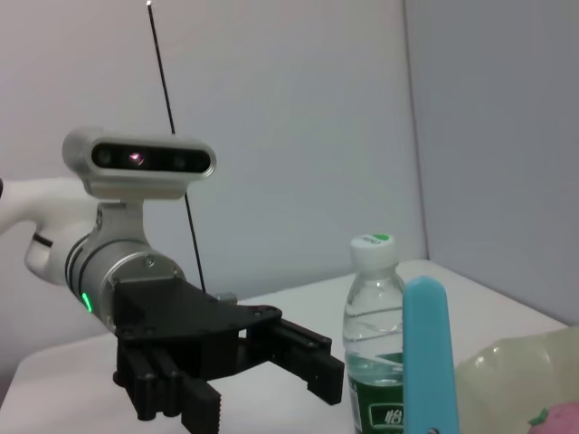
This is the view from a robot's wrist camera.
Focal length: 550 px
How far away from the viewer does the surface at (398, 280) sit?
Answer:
15.2 in
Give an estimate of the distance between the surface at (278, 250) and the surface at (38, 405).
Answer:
14.7 in
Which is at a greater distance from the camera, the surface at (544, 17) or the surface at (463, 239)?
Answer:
the surface at (463, 239)
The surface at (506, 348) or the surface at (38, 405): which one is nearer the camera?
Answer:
the surface at (506, 348)
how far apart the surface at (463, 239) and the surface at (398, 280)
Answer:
16.0 in
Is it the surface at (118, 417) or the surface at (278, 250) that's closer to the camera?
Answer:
the surface at (118, 417)
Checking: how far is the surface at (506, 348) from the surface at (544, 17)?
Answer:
12.9 in
